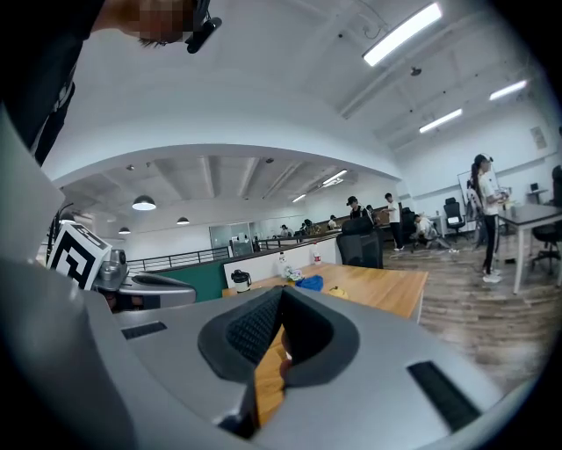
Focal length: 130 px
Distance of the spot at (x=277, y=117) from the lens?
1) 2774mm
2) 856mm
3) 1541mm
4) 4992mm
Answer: 3
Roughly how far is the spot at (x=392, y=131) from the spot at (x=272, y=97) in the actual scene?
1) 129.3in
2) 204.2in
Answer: 1
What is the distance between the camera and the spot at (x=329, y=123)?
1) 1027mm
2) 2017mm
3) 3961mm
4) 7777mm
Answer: 2
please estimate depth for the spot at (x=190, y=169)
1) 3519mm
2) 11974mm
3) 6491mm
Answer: 1
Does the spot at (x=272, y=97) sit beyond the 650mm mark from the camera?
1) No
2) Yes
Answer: 2
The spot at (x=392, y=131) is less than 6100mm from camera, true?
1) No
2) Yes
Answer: 2
